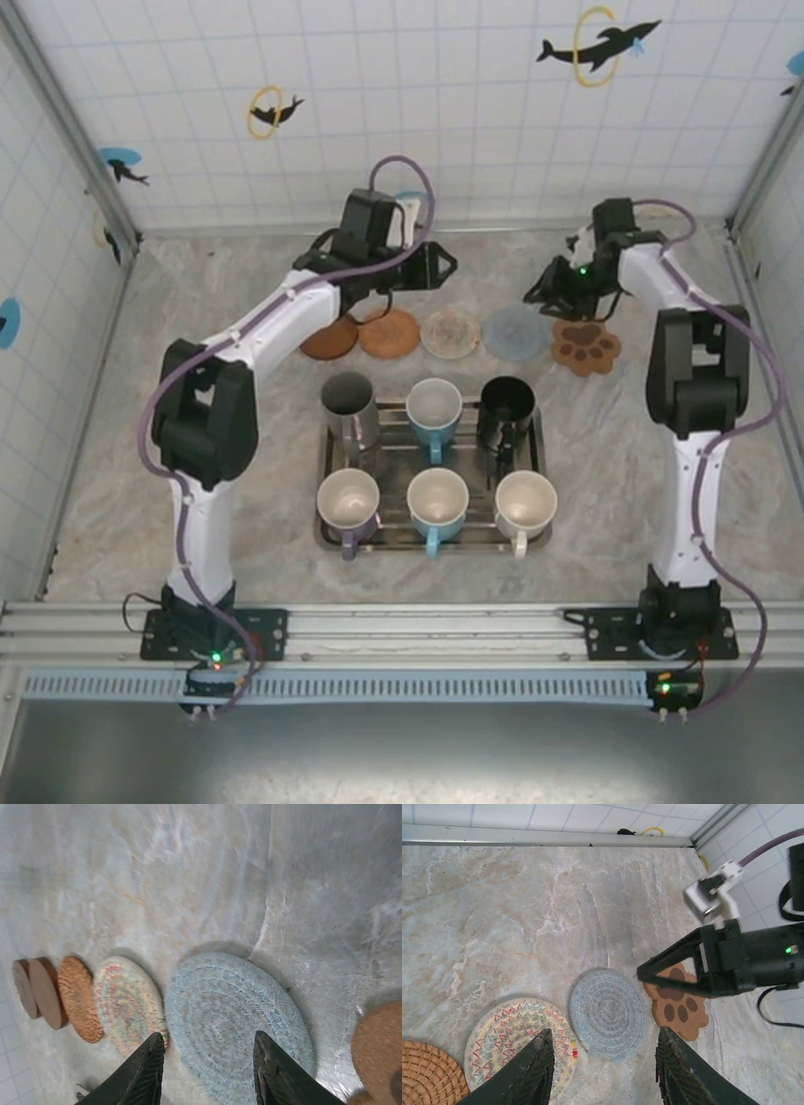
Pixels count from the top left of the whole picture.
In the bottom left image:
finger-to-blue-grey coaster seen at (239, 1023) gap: 50 mm.
